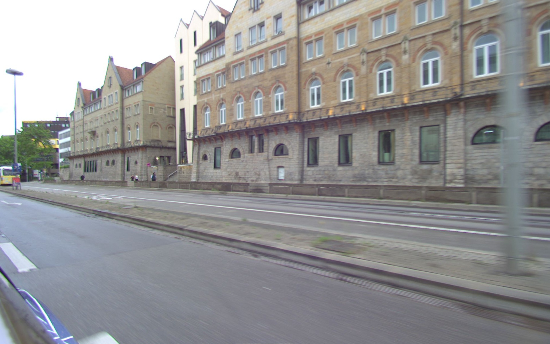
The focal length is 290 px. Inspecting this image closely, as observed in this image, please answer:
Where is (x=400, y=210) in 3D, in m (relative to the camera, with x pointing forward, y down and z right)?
(12.73, 1.70, 5.80)

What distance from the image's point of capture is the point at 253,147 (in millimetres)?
28254

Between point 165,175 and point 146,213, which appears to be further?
point 165,175

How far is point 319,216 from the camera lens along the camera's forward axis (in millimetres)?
11086

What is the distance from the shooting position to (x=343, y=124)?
71.6ft

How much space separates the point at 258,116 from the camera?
27449 millimetres

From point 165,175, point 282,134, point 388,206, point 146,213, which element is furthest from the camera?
point 165,175

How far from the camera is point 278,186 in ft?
68.3

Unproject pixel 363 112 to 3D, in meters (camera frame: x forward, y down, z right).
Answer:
(20.79, -4.13, 6.77)

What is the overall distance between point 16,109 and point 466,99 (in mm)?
40474

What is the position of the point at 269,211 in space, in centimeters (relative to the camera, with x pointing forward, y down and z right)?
(1267, 175, -6)

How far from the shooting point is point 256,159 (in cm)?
2684

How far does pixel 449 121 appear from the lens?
1710 cm

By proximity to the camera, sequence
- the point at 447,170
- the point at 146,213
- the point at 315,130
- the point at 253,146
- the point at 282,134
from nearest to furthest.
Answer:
the point at 146,213 < the point at 447,170 < the point at 315,130 < the point at 282,134 < the point at 253,146

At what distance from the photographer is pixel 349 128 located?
70.8 ft

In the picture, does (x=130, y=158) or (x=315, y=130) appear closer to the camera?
(x=315, y=130)

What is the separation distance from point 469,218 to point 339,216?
4521 mm

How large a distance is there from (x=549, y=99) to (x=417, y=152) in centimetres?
649

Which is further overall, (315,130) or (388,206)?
(315,130)

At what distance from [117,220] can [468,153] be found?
18.2m

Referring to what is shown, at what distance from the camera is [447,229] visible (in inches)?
312

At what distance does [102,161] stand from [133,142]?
12.1 m

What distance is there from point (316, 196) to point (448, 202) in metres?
7.45
